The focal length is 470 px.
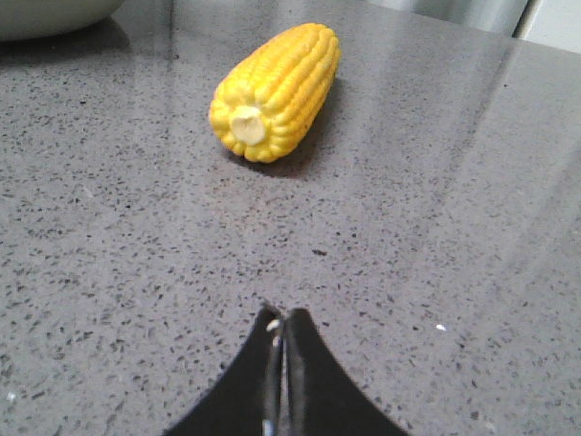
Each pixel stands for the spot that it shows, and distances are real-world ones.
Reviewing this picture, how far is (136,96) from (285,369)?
0.24m

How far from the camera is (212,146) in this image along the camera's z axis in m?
0.26

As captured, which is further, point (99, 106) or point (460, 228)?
point (99, 106)

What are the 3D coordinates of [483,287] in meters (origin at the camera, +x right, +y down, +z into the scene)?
(0.084, 0.030, 0.205)

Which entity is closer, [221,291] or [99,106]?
[221,291]

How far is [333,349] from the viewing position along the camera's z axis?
0.16m

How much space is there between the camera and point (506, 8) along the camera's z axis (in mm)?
591

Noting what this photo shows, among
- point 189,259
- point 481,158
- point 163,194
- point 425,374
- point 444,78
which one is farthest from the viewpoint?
point 444,78

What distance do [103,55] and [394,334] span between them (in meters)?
0.27

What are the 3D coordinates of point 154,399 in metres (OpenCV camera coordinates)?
(-0.040, 0.053, 0.139)

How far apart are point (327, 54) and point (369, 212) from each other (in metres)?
0.12

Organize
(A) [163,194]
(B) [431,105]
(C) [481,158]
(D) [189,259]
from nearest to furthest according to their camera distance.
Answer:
1. (D) [189,259]
2. (A) [163,194]
3. (C) [481,158]
4. (B) [431,105]

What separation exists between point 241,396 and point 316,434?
1.4 centimetres

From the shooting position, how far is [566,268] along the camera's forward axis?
227mm

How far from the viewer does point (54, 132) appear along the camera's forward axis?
23.7cm

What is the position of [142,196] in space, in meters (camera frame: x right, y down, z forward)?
(-0.066, -0.009, 0.210)

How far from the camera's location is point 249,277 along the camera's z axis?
0.602ft

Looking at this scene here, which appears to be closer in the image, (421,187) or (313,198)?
(313,198)

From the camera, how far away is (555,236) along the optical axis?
249 millimetres

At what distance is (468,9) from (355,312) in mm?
568

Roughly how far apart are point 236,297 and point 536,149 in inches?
10.24

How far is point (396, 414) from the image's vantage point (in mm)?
150

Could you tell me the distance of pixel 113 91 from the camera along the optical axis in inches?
11.15
